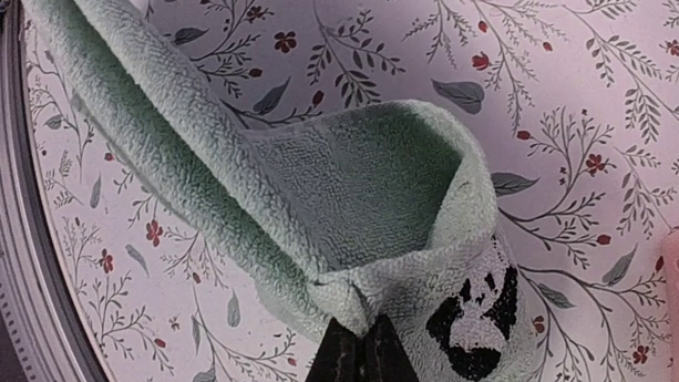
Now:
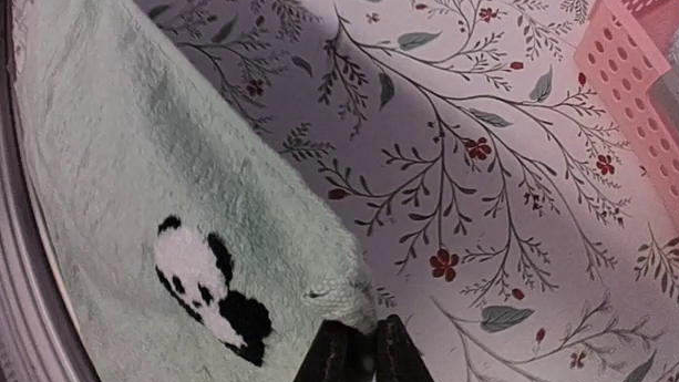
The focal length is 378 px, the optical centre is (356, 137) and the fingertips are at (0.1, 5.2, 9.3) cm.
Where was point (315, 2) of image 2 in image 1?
[393, 91]
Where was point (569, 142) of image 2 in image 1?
[619, 330]
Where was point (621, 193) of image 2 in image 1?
[643, 380]
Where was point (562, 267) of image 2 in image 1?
out of view
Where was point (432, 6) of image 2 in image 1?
[537, 137]
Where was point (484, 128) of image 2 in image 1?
[546, 307]
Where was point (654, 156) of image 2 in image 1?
out of view
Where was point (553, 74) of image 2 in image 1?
[634, 256]
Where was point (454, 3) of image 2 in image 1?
[563, 140]
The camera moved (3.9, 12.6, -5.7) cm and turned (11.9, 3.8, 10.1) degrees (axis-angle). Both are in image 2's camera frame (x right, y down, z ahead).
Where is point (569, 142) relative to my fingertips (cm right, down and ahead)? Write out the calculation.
In image 1: (619, 330)
Lens distortion: too large to triangulate
Depth by eye ≈ 22.1 cm
Right of the camera ≈ 14.0 cm
Down from the camera ≈ 0.3 cm
Offset = (right, down, depth) - fingertips = (14.0, 0.3, 22.1) - (0.1, 5.2, 9.3) = (13.9, -4.9, 12.8) cm
Would closing now pinch that exact spot? no
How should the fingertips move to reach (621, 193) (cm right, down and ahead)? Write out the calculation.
In image 1: (643, 380)
Lens distortion: too large to triangulate
Depth by eye ≈ 20.4 cm
Right of the camera ≈ 17.4 cm
Down from the camera ≈ 3.7 cm
Offset = (right, down, depth) - fingertips = (17.4, 3.7, 20.4) - (0.1, 5.2, 9.3) = (17.3, -1.5, 11.1) cm
Would closing now pinch that exact spot? no
